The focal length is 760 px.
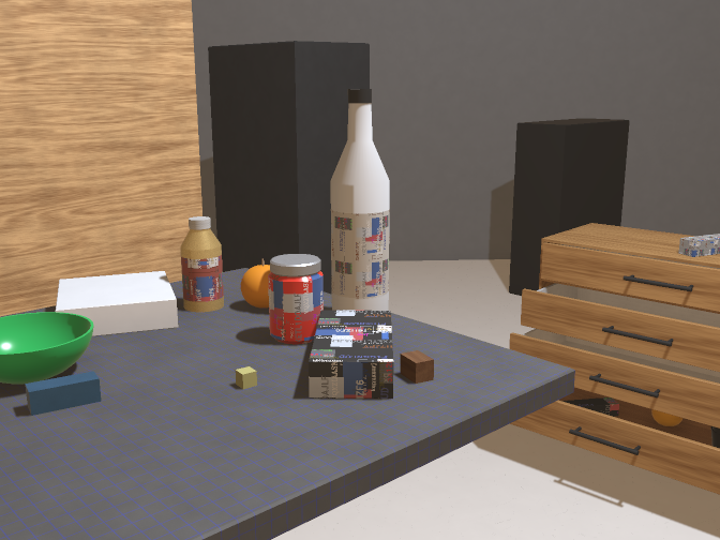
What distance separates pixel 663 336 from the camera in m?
1.79

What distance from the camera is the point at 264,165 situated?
8.657 feet

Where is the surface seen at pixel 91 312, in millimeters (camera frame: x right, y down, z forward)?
(-337, 53, 949)

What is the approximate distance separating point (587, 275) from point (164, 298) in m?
1.31

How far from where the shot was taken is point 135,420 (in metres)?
0.72

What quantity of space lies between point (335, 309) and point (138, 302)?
9.97 inches

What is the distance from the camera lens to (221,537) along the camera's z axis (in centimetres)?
55.0

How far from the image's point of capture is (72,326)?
0.89 metres

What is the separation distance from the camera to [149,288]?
3.377 feet

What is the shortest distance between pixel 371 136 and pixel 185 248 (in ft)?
0.98

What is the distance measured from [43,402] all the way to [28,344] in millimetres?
171

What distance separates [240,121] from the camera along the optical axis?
2.70 metres

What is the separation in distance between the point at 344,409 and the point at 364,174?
0.33m

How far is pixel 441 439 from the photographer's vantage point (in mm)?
710

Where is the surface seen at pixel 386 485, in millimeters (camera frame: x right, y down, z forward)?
(64, 531, 1882)

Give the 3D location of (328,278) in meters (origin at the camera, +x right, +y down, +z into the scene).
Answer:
(-0.112, 0.028, 2.687)

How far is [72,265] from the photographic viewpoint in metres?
1.25
